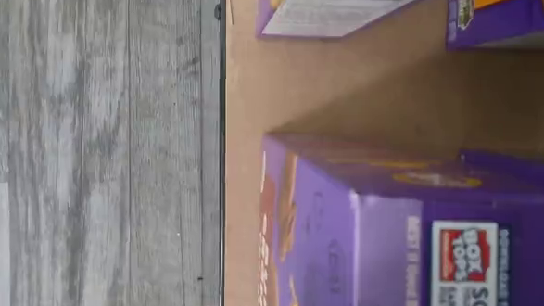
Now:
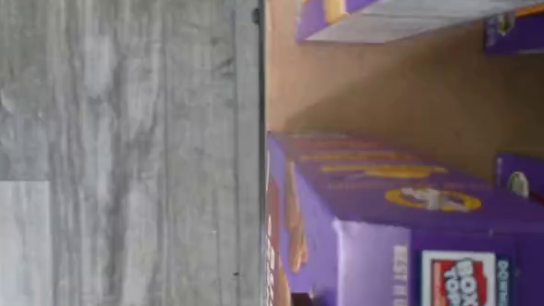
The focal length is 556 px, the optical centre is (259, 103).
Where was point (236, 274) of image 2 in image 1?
[200, 279]
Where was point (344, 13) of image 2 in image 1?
out of view
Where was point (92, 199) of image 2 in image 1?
[52, 201]
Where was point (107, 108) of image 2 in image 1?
[70, 108]
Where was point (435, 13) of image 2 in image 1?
out of view
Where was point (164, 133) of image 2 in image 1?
[128, 134]
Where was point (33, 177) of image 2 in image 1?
out of view
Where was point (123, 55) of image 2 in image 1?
[87, 53]
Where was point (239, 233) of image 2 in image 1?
[204, 236]
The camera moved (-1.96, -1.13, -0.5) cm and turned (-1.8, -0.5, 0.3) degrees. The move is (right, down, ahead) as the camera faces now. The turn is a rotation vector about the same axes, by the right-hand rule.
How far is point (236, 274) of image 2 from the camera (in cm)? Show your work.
Match in image 1: (200, 279)
Lens distortion: small
With the camera's turn undone = (200, 279) rotated by (1.8, 0.5, -0.3) degrees = (206, 260)
Disparity in x = 206 - 236 = -30 px
Pixels from centre = 206 - 259 = -53 px
Depth = (focal length · move right - pixels from centre · move ahead) / disparity = (556 · (-1.96) - (-53) · (-0.5)) / (-30) = (-1089.76 - 26.5) / (-30) = -1116.26 / (-30) = 37.2 cm
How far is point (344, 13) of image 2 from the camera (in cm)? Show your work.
Match in image 1: out of view, so can't triangulate
Depth by eye ≈ 18.5 cm
